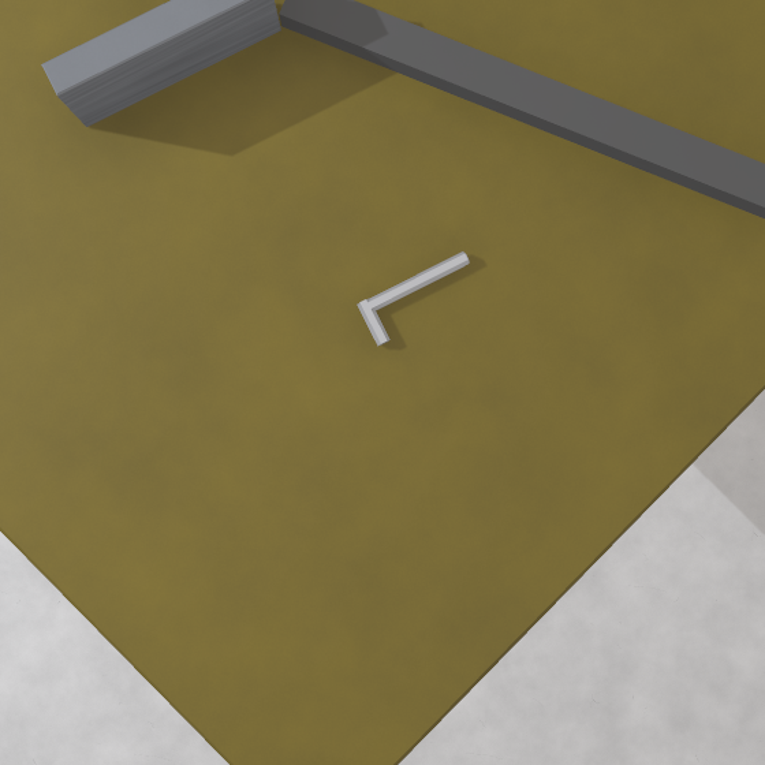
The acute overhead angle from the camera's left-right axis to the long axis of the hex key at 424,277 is 27°.
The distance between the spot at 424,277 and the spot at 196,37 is 14.9 cm.
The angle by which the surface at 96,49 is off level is 0°.
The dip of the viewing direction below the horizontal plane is 87°.
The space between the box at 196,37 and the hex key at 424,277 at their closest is 13.5 cm.
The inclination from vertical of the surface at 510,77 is 90°.
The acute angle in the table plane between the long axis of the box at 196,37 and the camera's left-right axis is 27°.
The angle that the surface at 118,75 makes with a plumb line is 0°.
